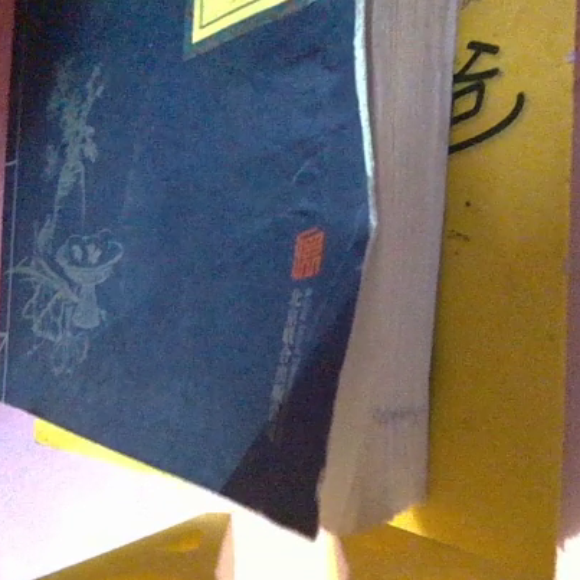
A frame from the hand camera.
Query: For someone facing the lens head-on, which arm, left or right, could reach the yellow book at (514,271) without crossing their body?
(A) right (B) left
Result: (B) left
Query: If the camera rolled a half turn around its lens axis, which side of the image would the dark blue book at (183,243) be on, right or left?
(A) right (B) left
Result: (A) right
